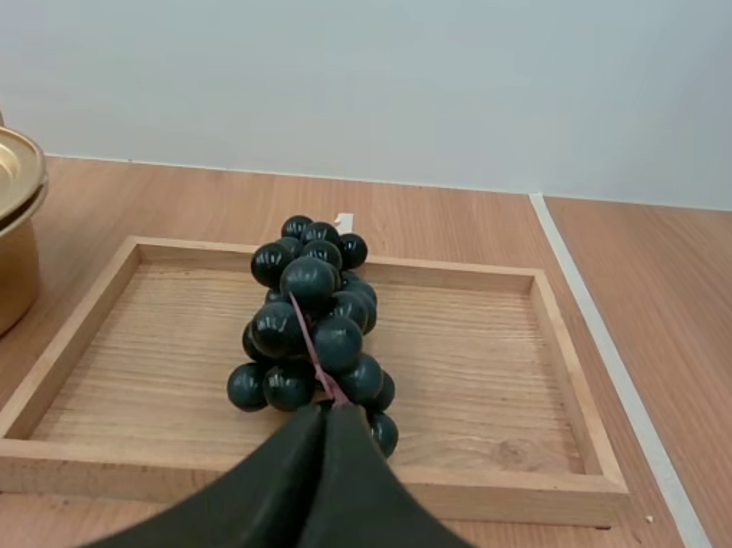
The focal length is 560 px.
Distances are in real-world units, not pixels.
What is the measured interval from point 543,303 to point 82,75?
0.387 meters

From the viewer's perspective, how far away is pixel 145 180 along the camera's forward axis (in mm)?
461

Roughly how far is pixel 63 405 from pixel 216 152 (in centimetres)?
27.2

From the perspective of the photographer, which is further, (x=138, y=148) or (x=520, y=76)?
(x=138, y=148)

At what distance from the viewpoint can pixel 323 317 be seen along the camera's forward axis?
0.704ft

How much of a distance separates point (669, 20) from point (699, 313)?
0.219 meters

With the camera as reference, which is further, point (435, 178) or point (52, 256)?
point (435, 178)

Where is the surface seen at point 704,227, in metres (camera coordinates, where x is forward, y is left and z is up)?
(0.461, -0.290, 0.040)

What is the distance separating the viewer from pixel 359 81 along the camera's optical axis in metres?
0.437

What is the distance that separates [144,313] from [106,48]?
0.237 metres

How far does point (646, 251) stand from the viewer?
1.382 ft

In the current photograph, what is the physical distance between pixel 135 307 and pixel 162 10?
0.232 meters

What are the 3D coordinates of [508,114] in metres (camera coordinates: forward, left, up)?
(0.448, -0.116, 0.130)

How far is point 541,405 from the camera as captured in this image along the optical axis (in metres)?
0.277

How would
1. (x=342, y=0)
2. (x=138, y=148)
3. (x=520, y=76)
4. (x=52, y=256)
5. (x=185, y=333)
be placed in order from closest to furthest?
(x=185, y=333)
(x=52, y=256)
(x=342, y=0)
(x=520, y=76)
(x=138, y=148)

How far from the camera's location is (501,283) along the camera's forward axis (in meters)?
0.347

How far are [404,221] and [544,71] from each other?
161mm

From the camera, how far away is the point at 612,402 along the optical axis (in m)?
0.293

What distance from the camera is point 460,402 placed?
0.276 meters

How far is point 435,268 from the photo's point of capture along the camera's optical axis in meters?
0.344

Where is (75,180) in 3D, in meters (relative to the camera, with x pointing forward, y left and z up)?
(0.452, 0.231, 0.075)

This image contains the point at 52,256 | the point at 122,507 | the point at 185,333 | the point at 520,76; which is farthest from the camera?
the point at 520,76
